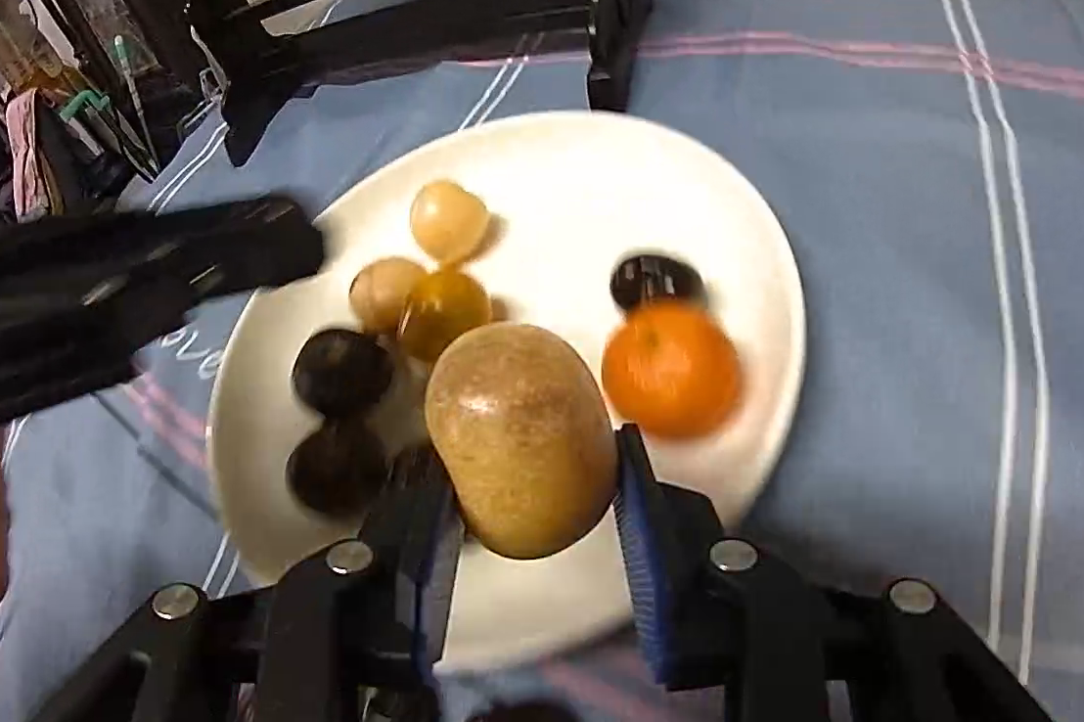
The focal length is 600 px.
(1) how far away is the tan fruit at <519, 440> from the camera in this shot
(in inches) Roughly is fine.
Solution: 4
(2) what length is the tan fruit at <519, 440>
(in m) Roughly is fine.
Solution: 0.04
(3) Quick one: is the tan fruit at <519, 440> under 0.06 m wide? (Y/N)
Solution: Y
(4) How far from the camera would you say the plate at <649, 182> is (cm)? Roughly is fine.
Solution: 26
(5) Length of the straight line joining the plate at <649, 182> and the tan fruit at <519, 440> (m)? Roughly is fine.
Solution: 0.19
